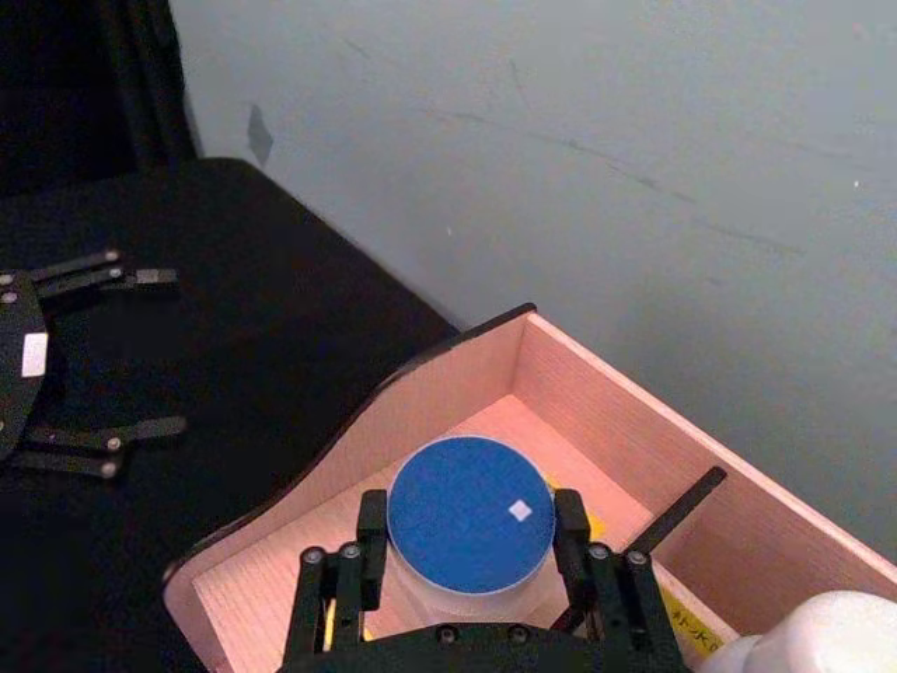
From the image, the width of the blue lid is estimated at 4.6 centimetres.
